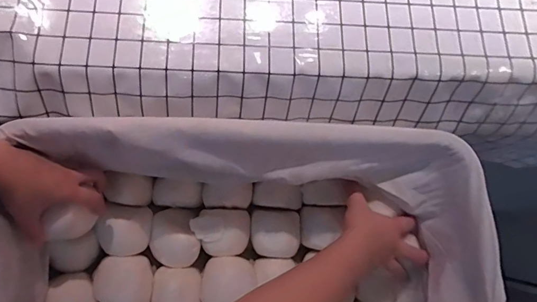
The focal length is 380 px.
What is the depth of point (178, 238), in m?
0.57
